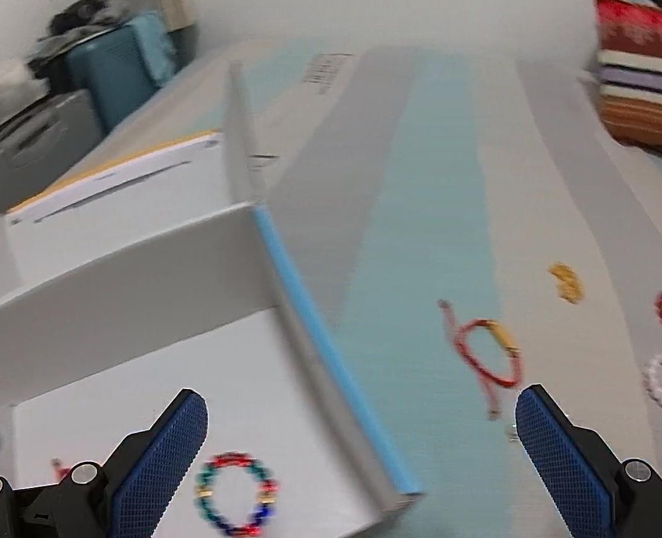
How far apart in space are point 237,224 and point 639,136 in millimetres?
882

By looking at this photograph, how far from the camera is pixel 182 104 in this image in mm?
855

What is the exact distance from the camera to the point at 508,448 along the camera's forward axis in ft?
0.816

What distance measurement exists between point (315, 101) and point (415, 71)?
305 mm

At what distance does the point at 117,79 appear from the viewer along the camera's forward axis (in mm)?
874

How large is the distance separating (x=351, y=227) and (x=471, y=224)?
149 millimetres

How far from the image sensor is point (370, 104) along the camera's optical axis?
2.531ft

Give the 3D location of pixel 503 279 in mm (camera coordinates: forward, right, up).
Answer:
(375, 180, -10)

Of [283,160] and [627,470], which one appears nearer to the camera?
[627,470]

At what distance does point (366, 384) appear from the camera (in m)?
0.302

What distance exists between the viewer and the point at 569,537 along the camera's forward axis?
18.7 cm

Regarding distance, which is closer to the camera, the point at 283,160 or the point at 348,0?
the point at 283,160

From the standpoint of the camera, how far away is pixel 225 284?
0.324 metres

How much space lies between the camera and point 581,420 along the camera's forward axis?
0.829ft

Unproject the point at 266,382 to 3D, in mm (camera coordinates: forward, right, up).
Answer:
(309, -55, -94)

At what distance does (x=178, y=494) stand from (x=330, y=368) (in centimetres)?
17.6

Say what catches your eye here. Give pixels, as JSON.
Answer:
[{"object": "box", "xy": [326, 373]}]

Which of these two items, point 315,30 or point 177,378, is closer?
point 177,378
